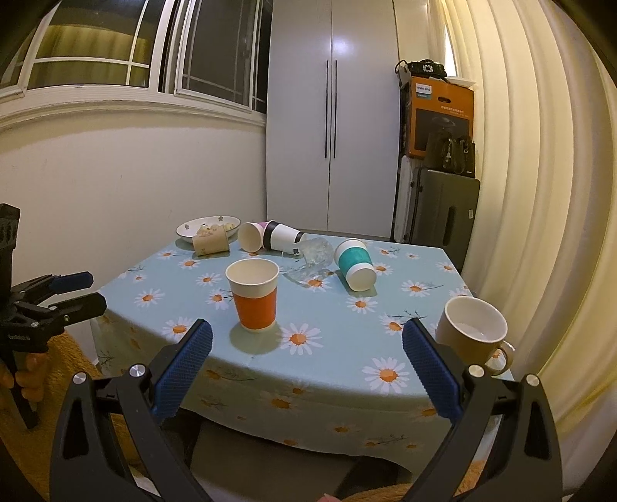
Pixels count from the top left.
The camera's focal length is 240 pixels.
The teal-banded cup at pixel [352, 258]: how wide (centimetres)? No need to be exact. Digits only. 6
How long is the orange paper cup at pixel [247, 293] in actual size (centimetres)? No need to be exact. Digits only. 10
Is the teal-banded cup at pixel [352, 258] farther from the camera than the suitcase at pixel [444, 199], or is it the other way around? suitcase
Determine the length of the teal-banded cup at pixel [352, 258]. Report lengths in centimetres. No need to be exact. Digits only. 11
